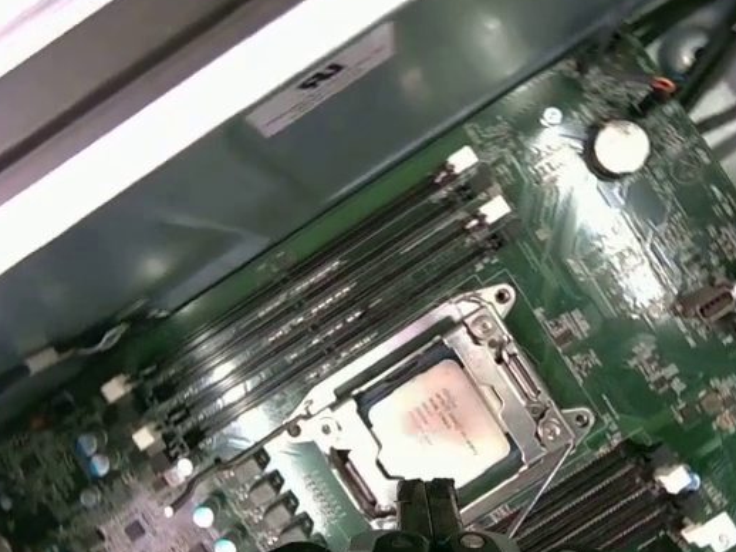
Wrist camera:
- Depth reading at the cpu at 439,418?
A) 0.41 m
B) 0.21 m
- B)
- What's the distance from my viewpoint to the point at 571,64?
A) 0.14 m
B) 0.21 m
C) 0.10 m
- B)
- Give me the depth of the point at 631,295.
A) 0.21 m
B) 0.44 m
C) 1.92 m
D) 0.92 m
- A)
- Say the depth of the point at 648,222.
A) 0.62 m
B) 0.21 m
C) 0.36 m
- B)
